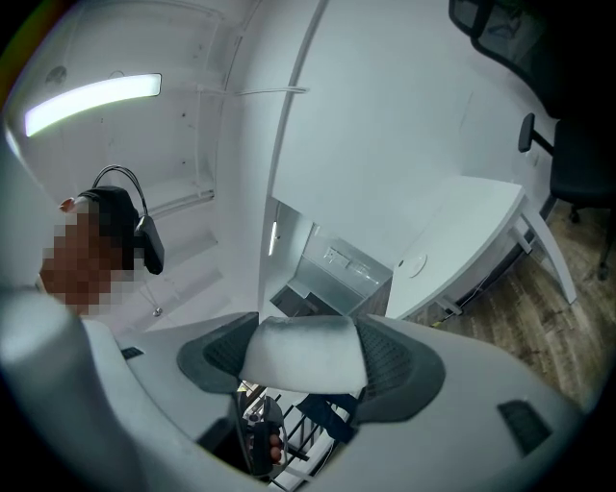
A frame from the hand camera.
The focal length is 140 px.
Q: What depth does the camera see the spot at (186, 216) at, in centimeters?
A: 214.2 cm or so.
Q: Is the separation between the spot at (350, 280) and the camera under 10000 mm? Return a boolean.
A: True
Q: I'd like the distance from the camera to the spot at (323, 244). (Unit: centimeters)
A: That's 424.0 cm.
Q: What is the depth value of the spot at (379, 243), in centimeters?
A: It's 113.3 cm away.
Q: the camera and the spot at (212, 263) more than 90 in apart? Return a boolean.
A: True
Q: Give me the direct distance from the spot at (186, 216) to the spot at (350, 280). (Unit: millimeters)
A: Roughly 4453 mm.
